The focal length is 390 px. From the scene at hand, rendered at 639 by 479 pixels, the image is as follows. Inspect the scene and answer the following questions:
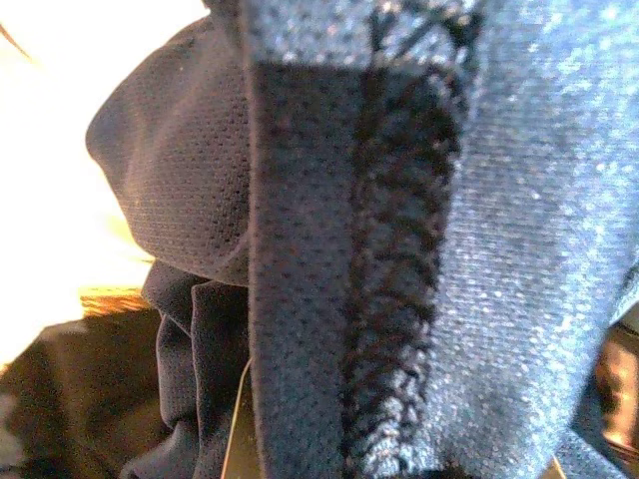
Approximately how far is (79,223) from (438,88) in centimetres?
28.3

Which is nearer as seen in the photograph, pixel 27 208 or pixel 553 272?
pixel 553 272

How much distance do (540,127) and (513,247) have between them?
2.0cm

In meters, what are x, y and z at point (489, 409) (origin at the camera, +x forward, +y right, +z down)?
(0.071, 0.032, 0.030)

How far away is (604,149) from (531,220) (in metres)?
0.015

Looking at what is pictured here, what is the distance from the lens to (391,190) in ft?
0.197

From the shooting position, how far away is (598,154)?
0.060 m

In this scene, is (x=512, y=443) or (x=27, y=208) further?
(x=27, y=208)

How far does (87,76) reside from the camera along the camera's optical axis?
0.241 metres

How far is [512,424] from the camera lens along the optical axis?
0.232ft

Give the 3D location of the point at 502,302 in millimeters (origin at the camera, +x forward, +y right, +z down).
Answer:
(67, 32, 10)

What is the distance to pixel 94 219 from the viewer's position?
268 mm

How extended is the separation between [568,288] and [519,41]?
1.59 inches

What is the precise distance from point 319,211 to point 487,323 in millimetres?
36

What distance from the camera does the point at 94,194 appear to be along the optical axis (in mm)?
262

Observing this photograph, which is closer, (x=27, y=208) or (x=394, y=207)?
(x=394, y=207)

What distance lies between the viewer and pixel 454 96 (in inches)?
2.19

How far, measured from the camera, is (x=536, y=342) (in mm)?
68

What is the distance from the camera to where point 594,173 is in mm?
61

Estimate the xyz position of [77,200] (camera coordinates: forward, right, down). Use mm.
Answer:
(266, -163, -30)
